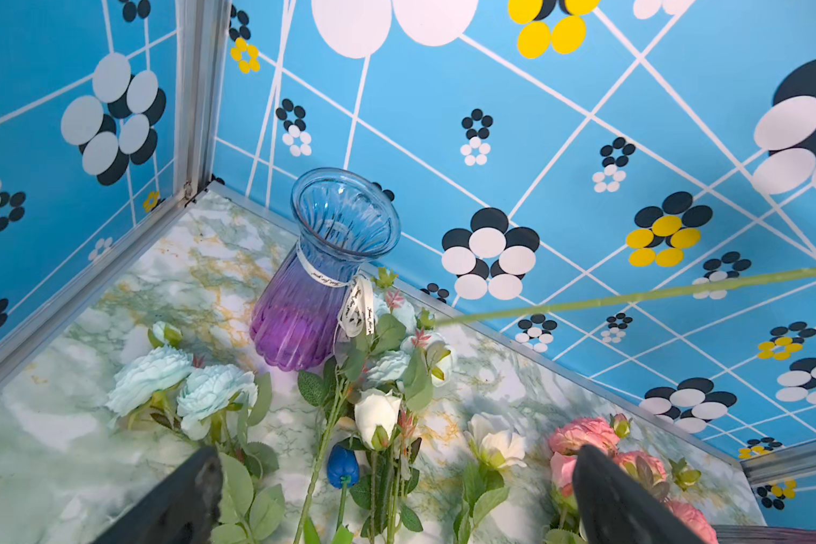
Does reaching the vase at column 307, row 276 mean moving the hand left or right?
left
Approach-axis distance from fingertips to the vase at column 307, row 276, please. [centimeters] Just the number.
24
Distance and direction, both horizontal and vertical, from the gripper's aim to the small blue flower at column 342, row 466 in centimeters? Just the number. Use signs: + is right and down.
-5, 26
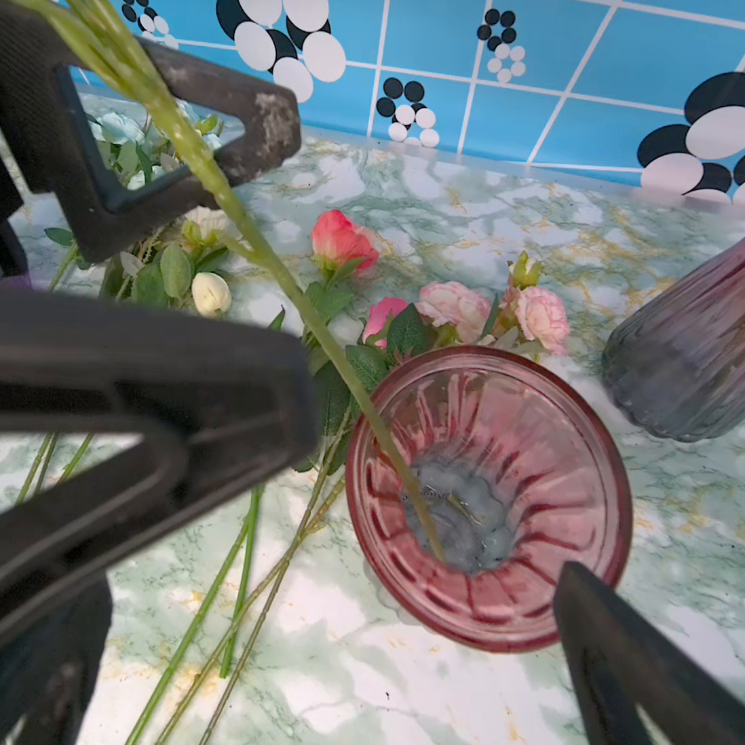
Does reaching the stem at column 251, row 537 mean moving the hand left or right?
left
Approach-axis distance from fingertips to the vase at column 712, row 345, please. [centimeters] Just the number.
20
